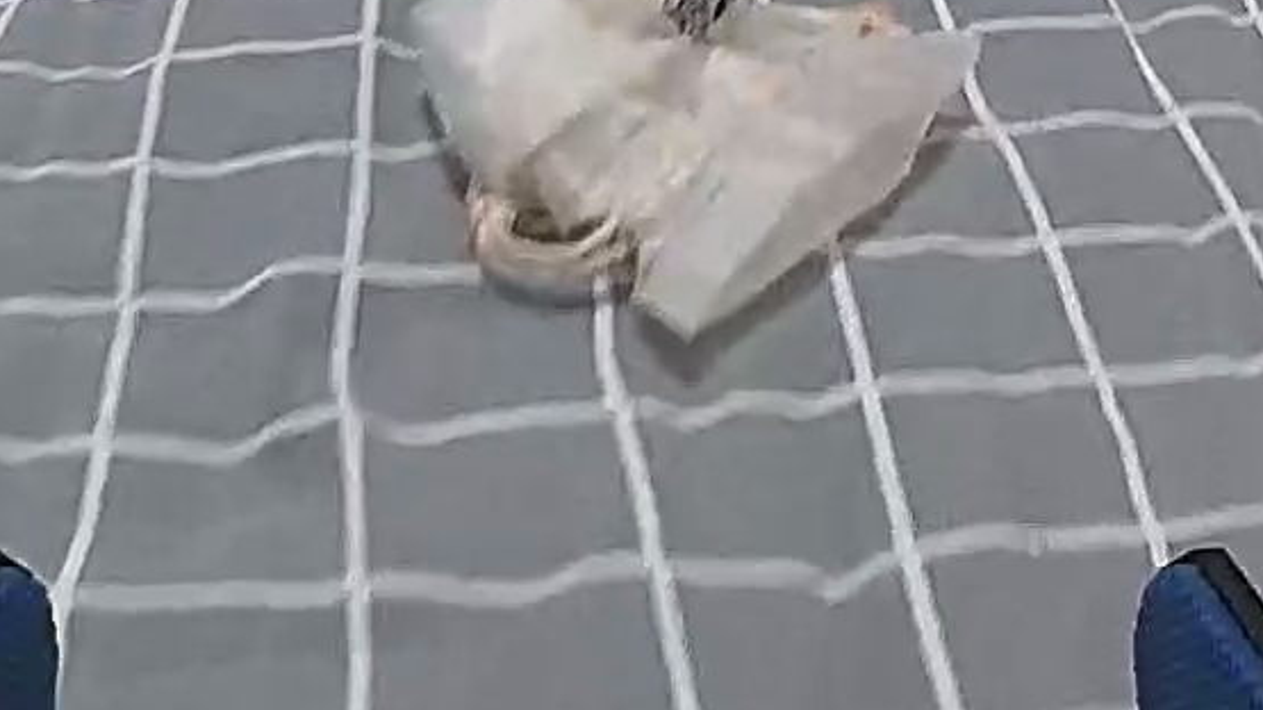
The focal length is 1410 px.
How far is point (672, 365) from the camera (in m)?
0.256
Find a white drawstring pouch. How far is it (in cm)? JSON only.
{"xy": [642, 121], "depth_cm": 27.1}
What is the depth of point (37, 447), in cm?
23.6
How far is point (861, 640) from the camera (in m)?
0.211
